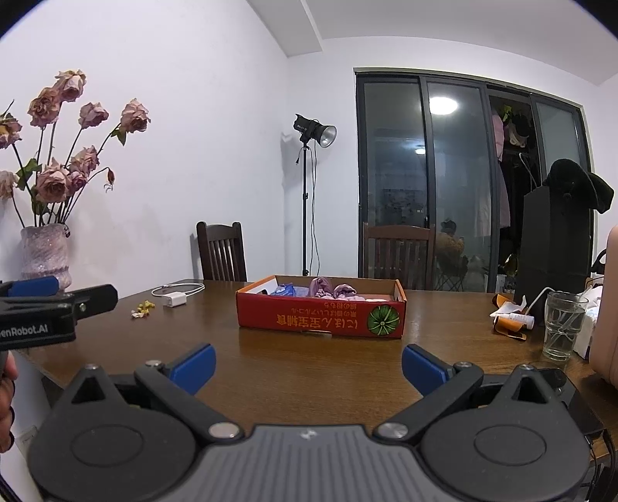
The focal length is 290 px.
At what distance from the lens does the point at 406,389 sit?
33.1 centimetres

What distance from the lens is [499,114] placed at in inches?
84.48

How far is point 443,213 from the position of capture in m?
2.136

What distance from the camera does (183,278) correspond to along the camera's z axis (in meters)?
1.109

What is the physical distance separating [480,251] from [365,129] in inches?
55.41

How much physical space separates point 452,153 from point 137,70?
2.256 m

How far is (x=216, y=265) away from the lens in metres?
1.236

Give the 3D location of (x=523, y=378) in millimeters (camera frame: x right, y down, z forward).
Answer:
(67, 31, 68)

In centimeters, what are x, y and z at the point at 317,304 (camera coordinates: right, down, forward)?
(1.3, 4.5, 51.9)

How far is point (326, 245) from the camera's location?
2252mm

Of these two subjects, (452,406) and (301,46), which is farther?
(301,46)

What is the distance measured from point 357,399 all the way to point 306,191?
1914 millimetres

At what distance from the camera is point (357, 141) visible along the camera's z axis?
207.8 cm

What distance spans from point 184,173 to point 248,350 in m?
0.909

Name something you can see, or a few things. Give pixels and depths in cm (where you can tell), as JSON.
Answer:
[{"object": "blue packet", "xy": [283, 289]}, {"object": "shallow red cardboard box", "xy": [320, 316], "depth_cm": 52.3}]

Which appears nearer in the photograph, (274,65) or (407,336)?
(407,336)

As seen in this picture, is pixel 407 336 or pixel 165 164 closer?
pixel 407 336

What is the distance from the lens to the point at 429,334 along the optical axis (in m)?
0.510
